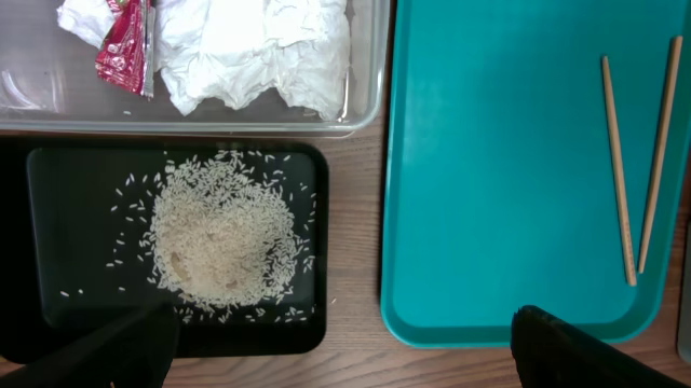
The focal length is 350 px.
Along the viewing direction, how far away is the surface at (186, 219)?
A. 318 mm
B. 210 mm
A.

I want to know how far the surface at (270, 267) is from the camera.
A. 1586 mm
B. 728 mm
C. 334 mm
D. 3456 mm
C.

Estimate the true distance between the surface at (79, 257) and the surface at (270, 267).
A. 306 mm
B. 172 mm
B.

From the surface at (533, 136), how far is the surface at (514, 94)?
A. 92 mm
B. 46 mm
B.

What is the Euclidean distance between the surface at (514, 64) and the surface at (335, 250)?
A. 247 mm
B. 950 mm
C. 1866 mm
D. 484 mm
A.

How far away from the viewer does the surface at (514, 94) sit?
A. 334 mm
B. 662 mm
A.

Determine whether the surface at (514, 64) is located at a distance greater than 200 mm from the camera.
A. Yes
B. No
A.

